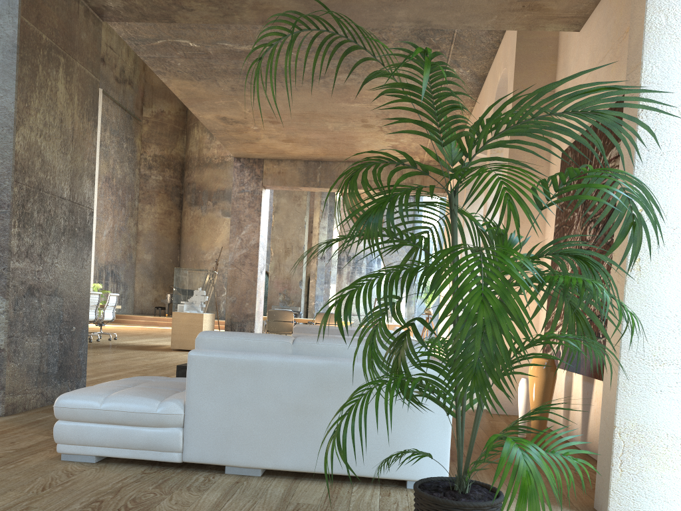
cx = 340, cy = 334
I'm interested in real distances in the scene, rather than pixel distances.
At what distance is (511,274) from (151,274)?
26.4 meters

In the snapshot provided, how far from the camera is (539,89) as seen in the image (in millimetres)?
1751

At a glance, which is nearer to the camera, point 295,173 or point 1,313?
point 1,313

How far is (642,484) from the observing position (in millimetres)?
2604

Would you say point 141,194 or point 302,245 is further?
point 141,194

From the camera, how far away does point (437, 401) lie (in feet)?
6.97

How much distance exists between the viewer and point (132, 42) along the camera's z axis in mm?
6761

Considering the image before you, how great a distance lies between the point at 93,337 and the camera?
1330cm

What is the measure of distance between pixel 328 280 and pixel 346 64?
41.8 feet

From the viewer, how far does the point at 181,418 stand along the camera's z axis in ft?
9.80

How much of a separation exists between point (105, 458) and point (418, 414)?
1691 mm

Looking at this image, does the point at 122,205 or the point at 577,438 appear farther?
the point at 122,205

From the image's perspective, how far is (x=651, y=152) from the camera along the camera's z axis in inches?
101

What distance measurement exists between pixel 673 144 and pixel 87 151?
4.39 meters

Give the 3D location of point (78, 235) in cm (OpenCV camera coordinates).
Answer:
(-219, -83, 489)

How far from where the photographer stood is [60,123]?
4.53 m

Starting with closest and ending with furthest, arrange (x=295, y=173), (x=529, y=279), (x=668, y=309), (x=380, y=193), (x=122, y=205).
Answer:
(x=529, y=279), (x=380, y=193), (x=668, y=309), (x=295, y=173), (x=122, y=205)

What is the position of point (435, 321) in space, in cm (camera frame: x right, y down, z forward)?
(721, -97, 4415)

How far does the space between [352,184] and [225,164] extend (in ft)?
80.8

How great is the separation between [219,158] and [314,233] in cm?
983

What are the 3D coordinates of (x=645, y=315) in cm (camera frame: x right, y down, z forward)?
(135, -8, 258)

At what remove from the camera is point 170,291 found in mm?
26985

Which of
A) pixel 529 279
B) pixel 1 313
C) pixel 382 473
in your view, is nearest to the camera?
pixel 529 279
